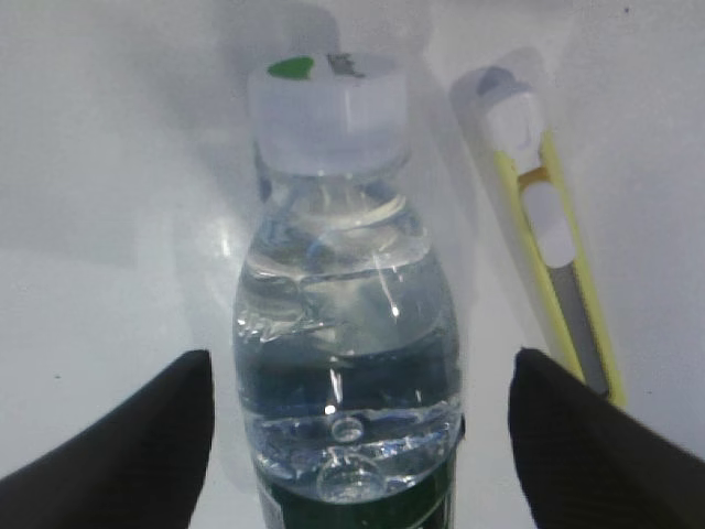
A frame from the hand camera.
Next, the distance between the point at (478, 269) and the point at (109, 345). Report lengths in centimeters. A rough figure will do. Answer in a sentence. The point at (109, 345) lies at a distance from the point at (478, 269) of about 12 centimeters.
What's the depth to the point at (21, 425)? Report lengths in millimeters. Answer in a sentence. Measured from the camera, the point at (21, 425) is 195 millimeters away.
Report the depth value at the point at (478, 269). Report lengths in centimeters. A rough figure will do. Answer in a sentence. The camera is separated from the point at (478, 269) by 17 centimeters.
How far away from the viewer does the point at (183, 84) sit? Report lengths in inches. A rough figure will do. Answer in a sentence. The depth of the point at (183, 84) is 5 inches.
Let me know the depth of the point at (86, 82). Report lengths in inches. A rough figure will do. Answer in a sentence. The point at (86, 82) has a depth from the camera of 5 inches.
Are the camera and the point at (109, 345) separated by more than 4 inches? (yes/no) Yes
